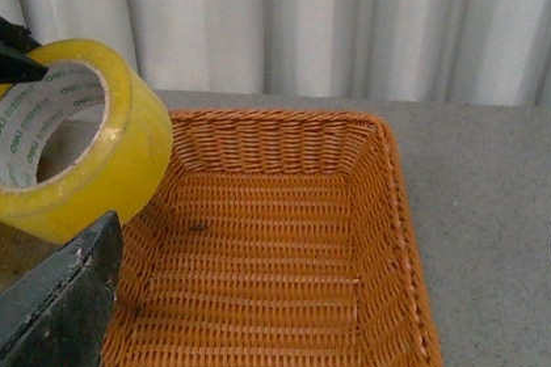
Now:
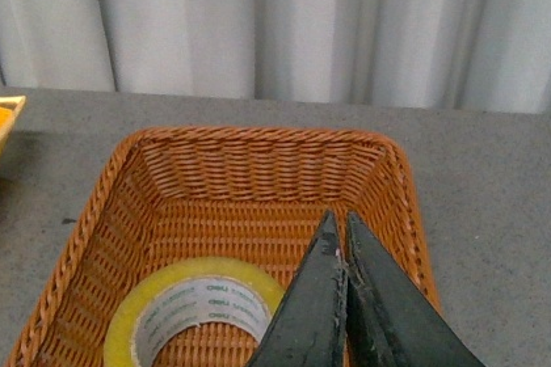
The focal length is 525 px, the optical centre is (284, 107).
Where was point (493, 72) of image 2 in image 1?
[476, 69]
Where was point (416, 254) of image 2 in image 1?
[397, 204]
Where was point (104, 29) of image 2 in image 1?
[131, 32]
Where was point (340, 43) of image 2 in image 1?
[338, 43]
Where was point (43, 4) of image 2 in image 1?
[81, 9]
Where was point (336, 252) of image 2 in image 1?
on the gripper
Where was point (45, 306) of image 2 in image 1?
hidden
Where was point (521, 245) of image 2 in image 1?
[493, 209]
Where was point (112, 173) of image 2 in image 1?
hidden
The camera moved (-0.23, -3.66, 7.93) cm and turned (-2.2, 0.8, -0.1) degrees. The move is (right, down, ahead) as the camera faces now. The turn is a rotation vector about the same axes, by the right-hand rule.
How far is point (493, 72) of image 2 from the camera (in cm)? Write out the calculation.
Match in image 1: (476, 69)
Lens distortion: small
Without the rotation = (476, 69) rotated by (2.2, -0.8, 0.1) degrees = (468, 49)
Parallax in x = 468 − 493 = -25 px
Pixels from centre = 468 − 284 = 184 px
Depth = (focal length × move right − pixels from centre × move ahead) / parallax = (525 × (-0.23) − 184 × 7.93) / (-25) = (-120.75 − 1459.12) / (-25) = -1579.87 / (-25) = 63.2 cm
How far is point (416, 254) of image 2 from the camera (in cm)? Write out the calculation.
Match in image 1: (397, 204)
Lens distortion: small
Without the rotation = (397, 204) rotated by (2.2, -0.8, 0.1) degrees = (389, 183)
Parallax in y = 183 − 254 = -71 px
Pixels from centre = 183 − 107 = 76 px
Depth = (focal length × move down − pixels from centre × move ahead) / parallax = (525 × (-3.66) − 76 × 7.93) / (-71) = (-1921.5 − 602.68) / (-71) = -2524.18 / (-71) = 35.6 cm
